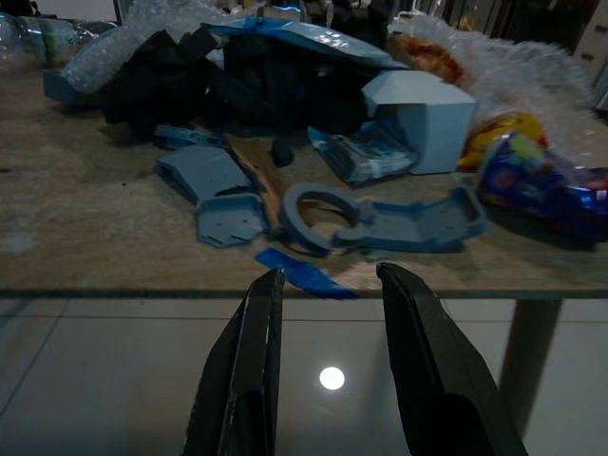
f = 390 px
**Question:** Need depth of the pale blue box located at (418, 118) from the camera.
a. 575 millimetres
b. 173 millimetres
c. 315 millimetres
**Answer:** c

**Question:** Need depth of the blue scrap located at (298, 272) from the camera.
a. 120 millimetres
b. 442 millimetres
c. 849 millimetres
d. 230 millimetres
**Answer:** d

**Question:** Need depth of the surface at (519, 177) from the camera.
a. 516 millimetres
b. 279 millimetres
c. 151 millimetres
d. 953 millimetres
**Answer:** b

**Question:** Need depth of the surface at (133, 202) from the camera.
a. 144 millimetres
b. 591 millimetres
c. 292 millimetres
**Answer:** c

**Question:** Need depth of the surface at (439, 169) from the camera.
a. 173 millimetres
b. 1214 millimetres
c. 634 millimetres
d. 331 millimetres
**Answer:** d

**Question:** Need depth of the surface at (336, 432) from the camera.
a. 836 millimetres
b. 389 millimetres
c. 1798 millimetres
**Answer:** a

